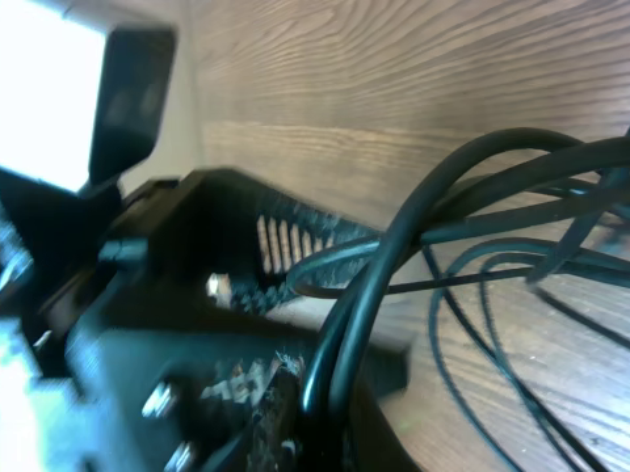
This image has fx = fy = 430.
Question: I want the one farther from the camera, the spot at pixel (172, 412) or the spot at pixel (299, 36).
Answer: The spot at pixel (299, 36), it's more distant.

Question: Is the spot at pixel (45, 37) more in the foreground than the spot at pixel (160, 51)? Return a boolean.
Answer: True

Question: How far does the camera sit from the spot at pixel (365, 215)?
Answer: The spot at pixel (365, 215) sits about 45.4cm away.

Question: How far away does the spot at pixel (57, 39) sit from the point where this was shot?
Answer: That's 9.9cm.

